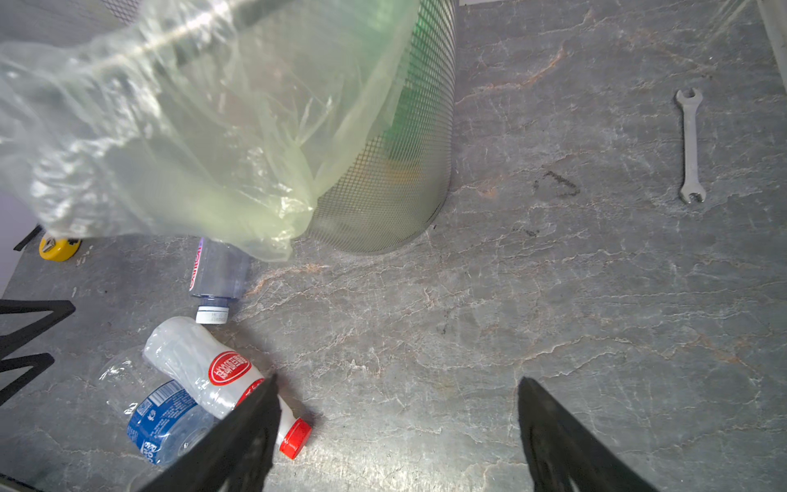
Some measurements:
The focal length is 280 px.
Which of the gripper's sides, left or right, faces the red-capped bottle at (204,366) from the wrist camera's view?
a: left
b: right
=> a
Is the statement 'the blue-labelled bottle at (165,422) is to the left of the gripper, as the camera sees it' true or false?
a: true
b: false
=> a
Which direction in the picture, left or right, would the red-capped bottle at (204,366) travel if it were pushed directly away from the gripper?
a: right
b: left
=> b
